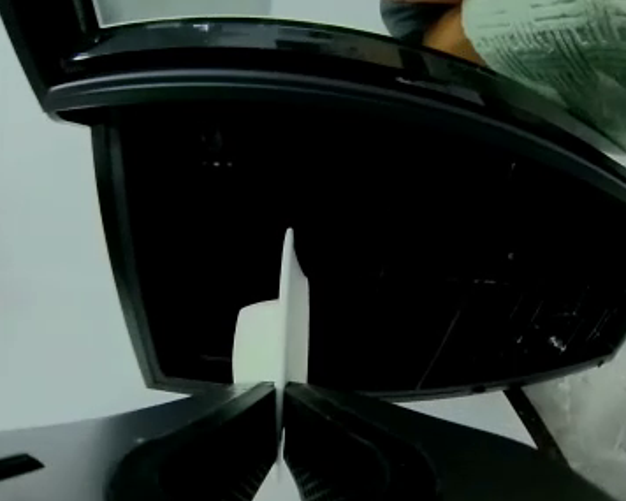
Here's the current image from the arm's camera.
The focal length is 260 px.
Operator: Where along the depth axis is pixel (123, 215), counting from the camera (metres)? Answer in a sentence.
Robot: Pixel (123, 215) is at a depth of 0.209 m.
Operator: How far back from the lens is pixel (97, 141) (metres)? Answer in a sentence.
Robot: The camera is separated from pixel (97, 141) by 0.176 m.
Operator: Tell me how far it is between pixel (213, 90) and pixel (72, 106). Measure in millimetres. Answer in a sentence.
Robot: Measured point to point, pixel (213, 90) and pixel (72, 106) are 91 mm apart.
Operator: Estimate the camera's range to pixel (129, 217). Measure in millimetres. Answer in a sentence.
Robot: From the viewpoint of this photo, pixel (129, 217) is 211 mm away.
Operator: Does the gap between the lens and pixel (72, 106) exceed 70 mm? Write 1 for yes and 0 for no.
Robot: 1
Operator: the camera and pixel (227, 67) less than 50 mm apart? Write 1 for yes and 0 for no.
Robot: 0
